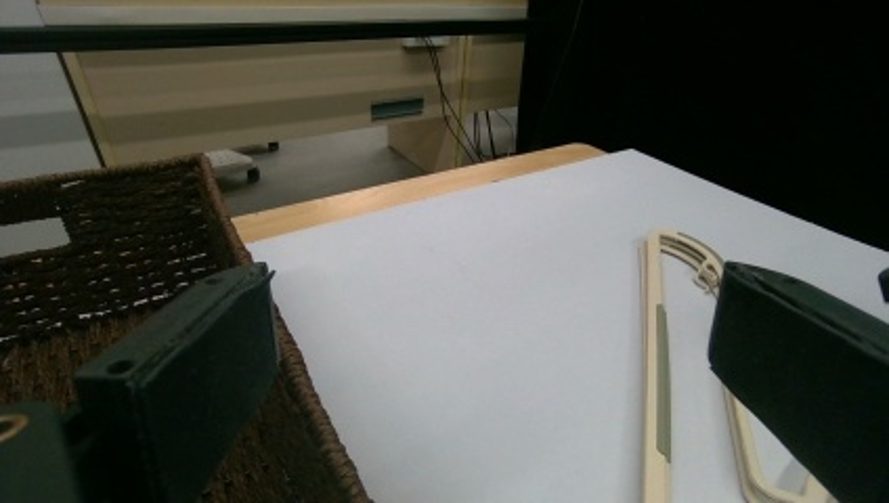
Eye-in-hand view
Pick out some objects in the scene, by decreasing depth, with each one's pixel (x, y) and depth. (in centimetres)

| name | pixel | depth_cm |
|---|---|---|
| beige plastic hanger | [707, 265] | 44.9 |
| brown wicker basket | [139, 235] | 33.4 |

